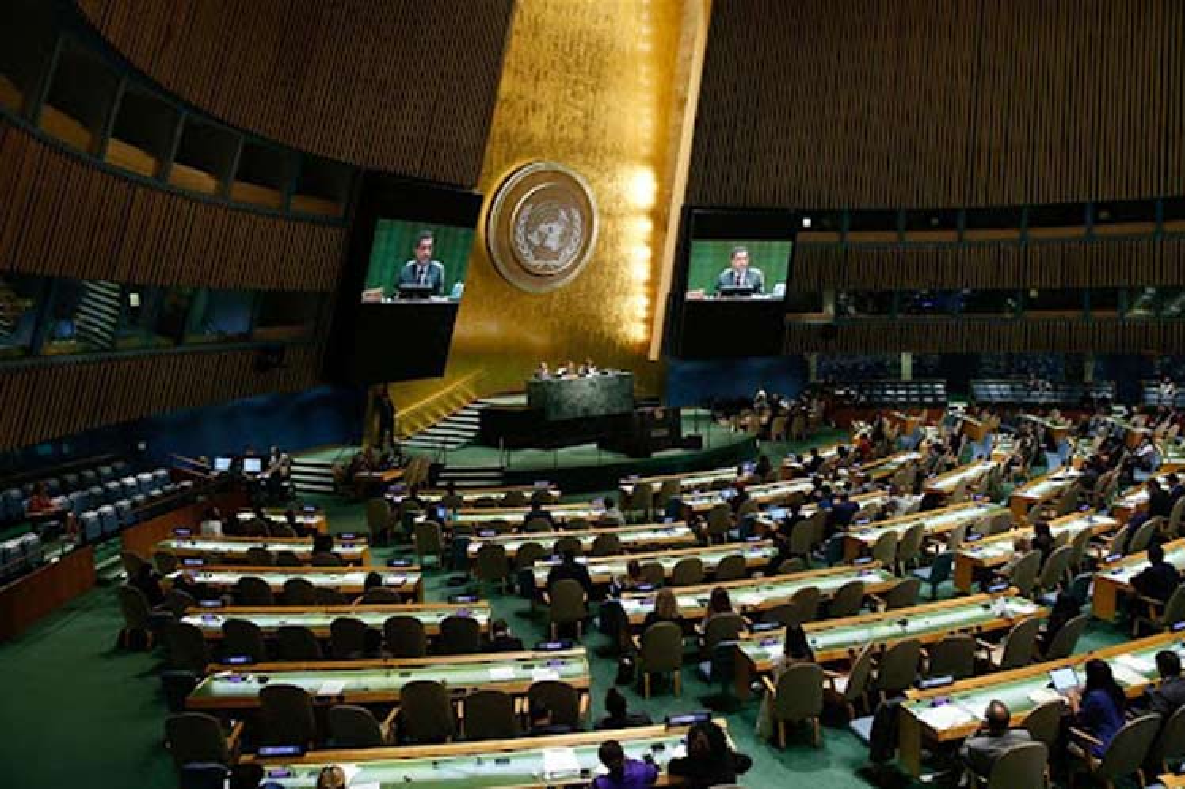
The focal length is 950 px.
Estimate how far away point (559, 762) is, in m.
6.188
